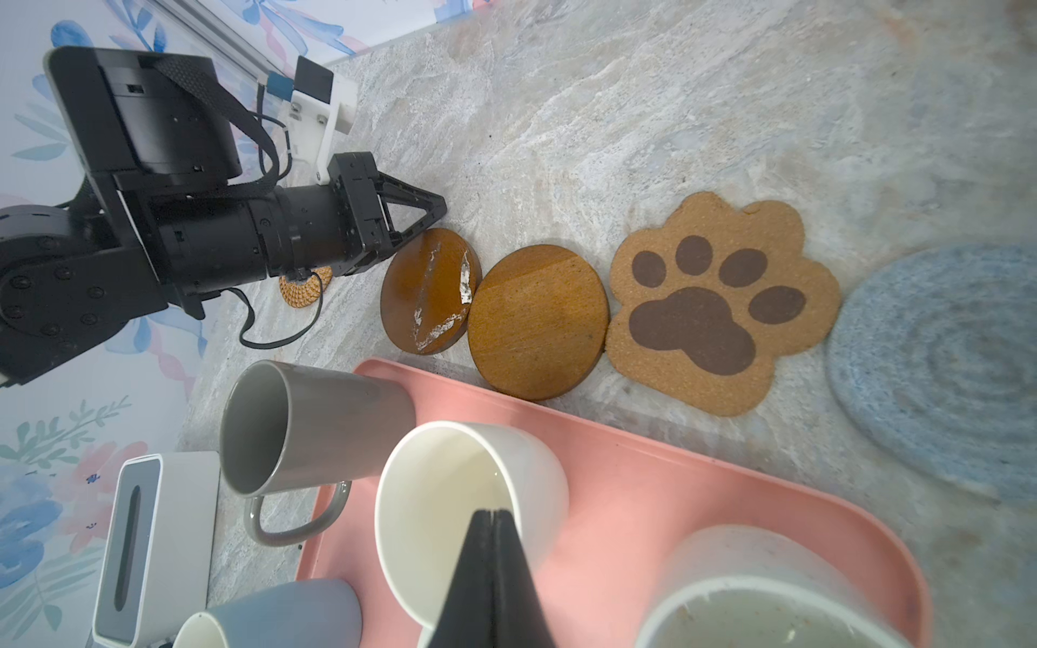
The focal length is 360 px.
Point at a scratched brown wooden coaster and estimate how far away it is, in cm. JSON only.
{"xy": [538, 320], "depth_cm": 26.5}
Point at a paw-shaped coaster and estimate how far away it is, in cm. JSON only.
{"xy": [725, 298], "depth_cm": 21.2}
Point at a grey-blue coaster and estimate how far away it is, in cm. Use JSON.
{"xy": [923, 372], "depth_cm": 16.6}
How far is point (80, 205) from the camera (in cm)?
20.3
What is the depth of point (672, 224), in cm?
23.5
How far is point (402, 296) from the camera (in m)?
0.34
